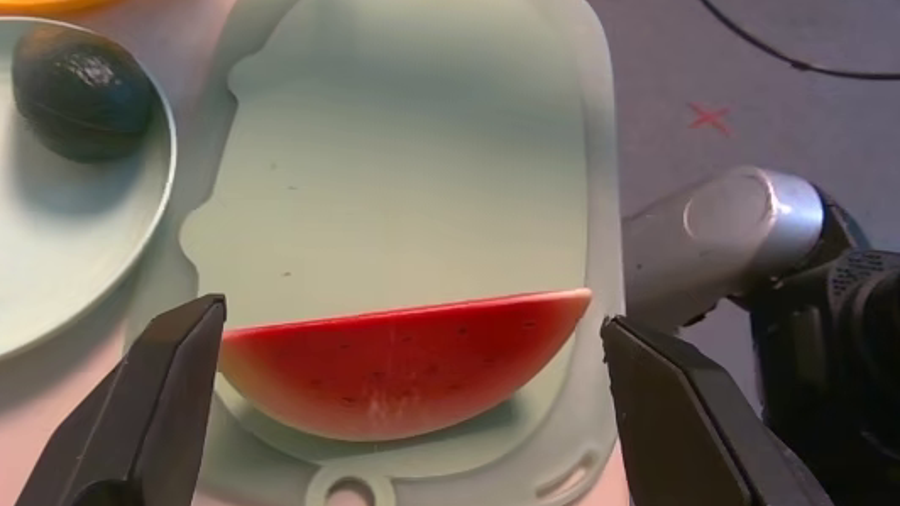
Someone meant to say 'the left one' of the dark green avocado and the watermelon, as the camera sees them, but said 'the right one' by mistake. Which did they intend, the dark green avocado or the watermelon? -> The dark green avocado
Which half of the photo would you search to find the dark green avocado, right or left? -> Left
